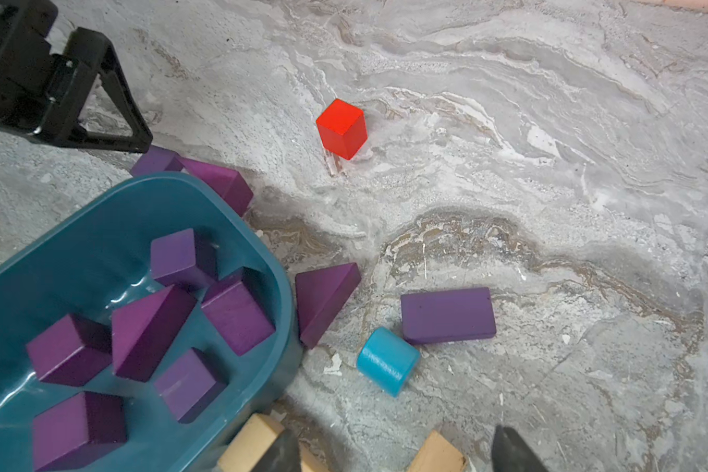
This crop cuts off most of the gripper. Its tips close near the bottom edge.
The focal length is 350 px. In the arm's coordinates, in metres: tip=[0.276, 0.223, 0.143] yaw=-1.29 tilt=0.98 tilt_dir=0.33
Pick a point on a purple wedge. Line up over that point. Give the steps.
Purple wedge: pixel (322, 297)
Going straight down, the gripper lands at: (416, 455)
Gap right in the picture ≈ -0.059 m
Gap up in the picture ≈ 0.084 m
Picture right, in the arm's axes = (cos(yaw), sin(yaw)) = (cos(-1.29), sin(-1.29)) = (0.277, -0.961)
Picture up, in the arm's axes = (-sin(yaw), cos(yaw)) = (0.961, 0.277)
Move = gap right · picture right + gap up · picture up = -0.059 · (0.277, -0.961) + 0.084 · (0.961, 0.277) = (0.064, 0.080) m
Goal = tip + move = (0.276, 0.223) + (0.064, 0.080) = (0.340, 0.303) m
Distance to move = √(0.064² + 0.080²) = 0.102 m
Lined up to begin with (within 0.02 m)? 0.102 ≥ 0.02, so no
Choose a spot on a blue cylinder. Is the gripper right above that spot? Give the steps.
Blue cylinder: pixel (386, 362)
Going straight down, the gripper lands at: (416, 455)
Gap right in the picture ≈ -0.017 m
Gap up in the picture ≈ 0.046 m
Picture right, in the arm's axes = (cos(yaw), sin(yaw)) = (cos(-1.29), sin(-1.29)) = (0.277, -0.961)
Picture up, in the arm's axes = (-sin(yaw), cos(yaw)) = (0.961, 0.277)
Move = gap right · picture right + gap up · picture up = -0.017 · (0.277, -0.961) + 0.046 · (0.961, 0.277) = (0.039, 0.029) m
Goal = tip + move = (0.276, 0.223) + (0.039, 0.029) = (0.315, 0.252) m
Distance to move = √(0.039² + 0.029²) = 0.049 m
Lined up (within 0.02 m)? 0.049 ≥ 0.02, so no
